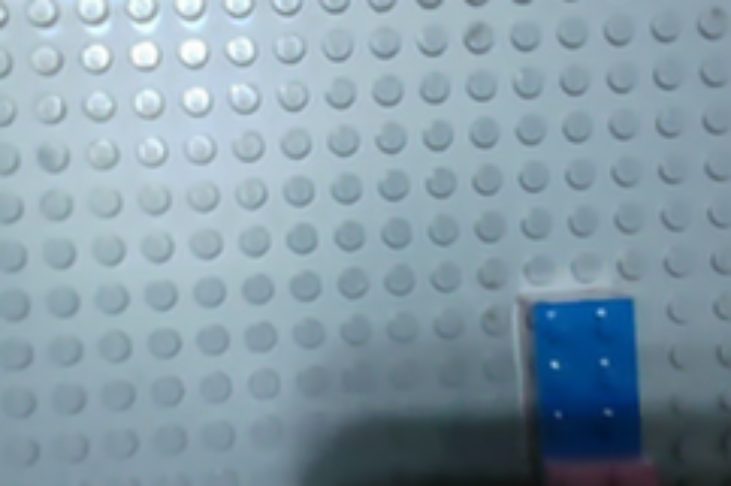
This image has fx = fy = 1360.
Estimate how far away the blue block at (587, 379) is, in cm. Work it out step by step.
Real span ≈ 1.6 cm
Edges: (533, 382), (635, 377)
Apparent span = √((635 − 533)² + (382 − 377)²) = 102 px
Depth = focal length × real span / apparent span = 1360 × 1.6 / 102 = 21.3 cm
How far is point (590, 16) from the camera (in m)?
0.233
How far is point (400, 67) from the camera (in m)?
0.230
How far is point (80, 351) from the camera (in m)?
0.226
